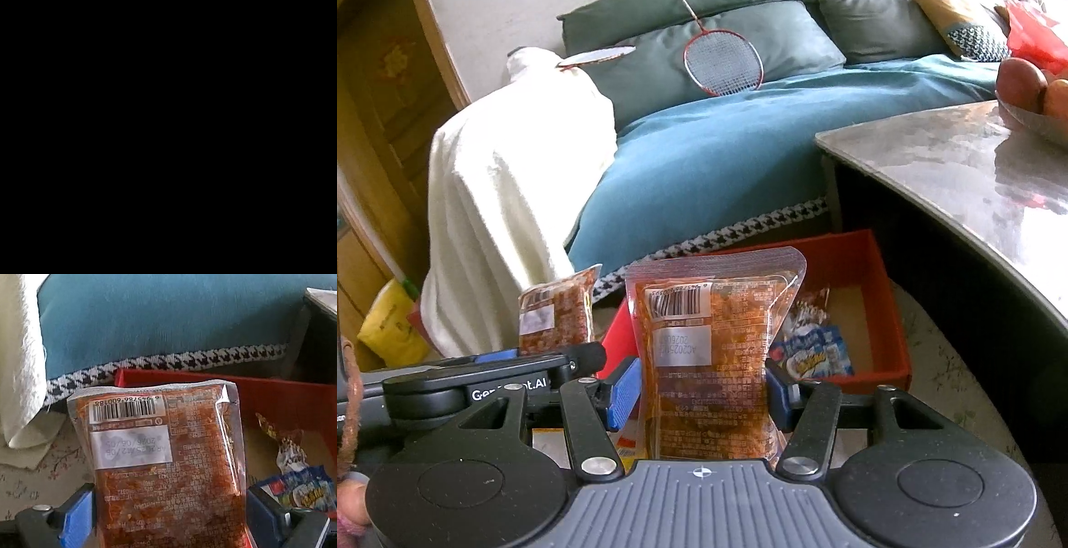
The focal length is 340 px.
Operator: Work out how far the spot at pixel x=179, y=359 is from the camera's viewpoint.
Robot: 38.8 centimetres
Operator: Please report the distance between the lens and the small wrapped sweet at x=289, y=444.
Robot: 36.6 centimetres
Operator: Is the teal cover at x=192, y=289 more than 20 centimetres from where the picture was taken? (yes/no)
Robot: yes
